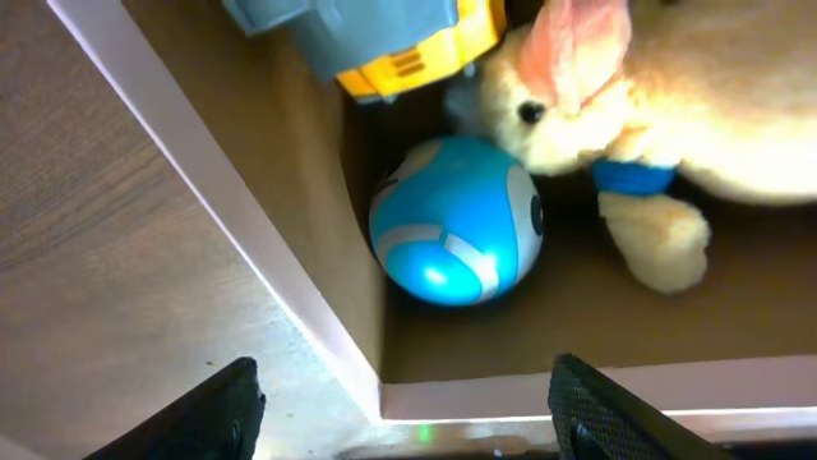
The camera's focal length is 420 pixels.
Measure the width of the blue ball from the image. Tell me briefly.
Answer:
Approximately 5.3 cm.
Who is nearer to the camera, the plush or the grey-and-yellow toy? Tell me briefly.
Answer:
The grey-and-yellow toy, by the look of it.
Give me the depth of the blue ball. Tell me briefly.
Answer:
Looks like 12.1 cm.
